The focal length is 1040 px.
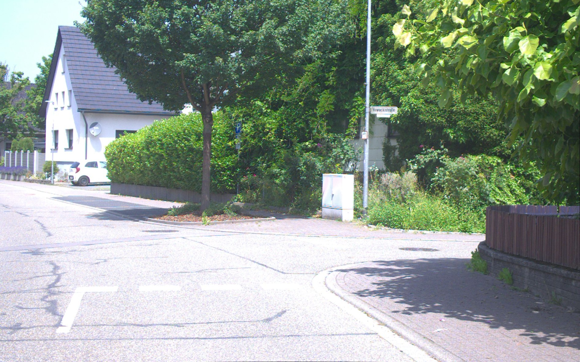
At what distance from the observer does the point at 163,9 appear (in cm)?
2308

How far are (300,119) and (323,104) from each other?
85 cm

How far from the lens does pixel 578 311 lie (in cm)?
1029

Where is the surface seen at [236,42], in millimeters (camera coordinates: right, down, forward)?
(-1204, -3137, 24198)

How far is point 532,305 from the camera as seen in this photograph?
35.4 feet

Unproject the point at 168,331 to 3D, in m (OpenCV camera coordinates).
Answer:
(-1.09, 1.39, 9.38)

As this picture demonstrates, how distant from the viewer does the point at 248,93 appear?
28.1 m

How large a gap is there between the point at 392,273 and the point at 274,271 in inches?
65.0

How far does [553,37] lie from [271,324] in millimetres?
3685

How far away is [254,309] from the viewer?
10891 mm

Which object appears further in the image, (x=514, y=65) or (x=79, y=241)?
(x=79, y=241)

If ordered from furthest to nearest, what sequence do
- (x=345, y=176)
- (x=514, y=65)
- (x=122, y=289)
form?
(x=345, y=176) > (x=122, y=289) > (x=514, y=65)

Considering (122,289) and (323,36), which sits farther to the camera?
(323,36)

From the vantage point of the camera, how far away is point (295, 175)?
99.3ft

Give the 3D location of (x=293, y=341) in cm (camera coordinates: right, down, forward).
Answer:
(4, 142, 899)

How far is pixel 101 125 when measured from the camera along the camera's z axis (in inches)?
2432

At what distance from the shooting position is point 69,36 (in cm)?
6589

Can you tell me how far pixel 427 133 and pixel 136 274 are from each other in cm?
1360

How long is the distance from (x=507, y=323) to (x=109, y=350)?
12.1 feet

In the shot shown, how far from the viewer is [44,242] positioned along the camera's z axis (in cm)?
1953

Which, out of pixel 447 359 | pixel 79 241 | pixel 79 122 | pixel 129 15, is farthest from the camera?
pixel 79 122

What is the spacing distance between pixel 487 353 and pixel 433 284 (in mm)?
4616

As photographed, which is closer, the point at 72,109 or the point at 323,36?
the point at 323,36
